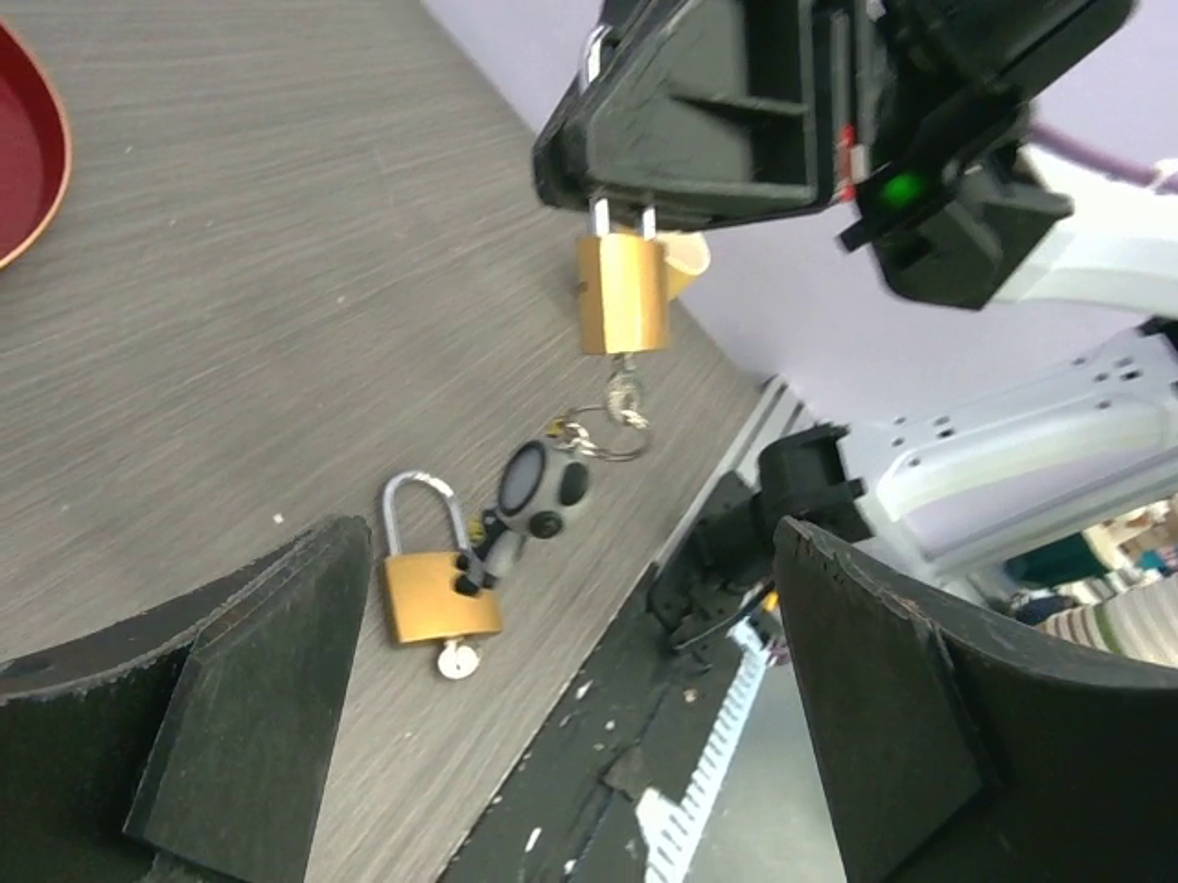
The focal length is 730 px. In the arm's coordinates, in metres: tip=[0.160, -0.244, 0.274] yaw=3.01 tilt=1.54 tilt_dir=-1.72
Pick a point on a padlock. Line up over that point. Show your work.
Padlock: pixel (431, 611)
Going straight down, the gripper lands at: (231, 780)
Error right in the image: about 0.076 m
Error up in the image: about 0.096 m
Image right, in the arm's axes = (cos(yaw), sin(yaw)) = (cos(3.01), sin(3.01)) = (-0.991, 0.131)
Image up, in the arm's axes = (-sin(yaw), cos(yaw)) = (-0.131, -0.991)
Move = error right * image right + error up * image up = 0.076 * (-0.991, 0.131) + 0.096 * (-0.131, -0.991) = (-0.088, -0.085) m
Goal = tip + move = (0.160, -0.244) + (-0.088, -0.085) = (0.072, -0.329) m
Distance to move = sqrt((-0.088)^2 + (-0.085)^2) = 0.122 m
Lined up before moving (within 0.02 m)? 0.122 >= 0.02, so no
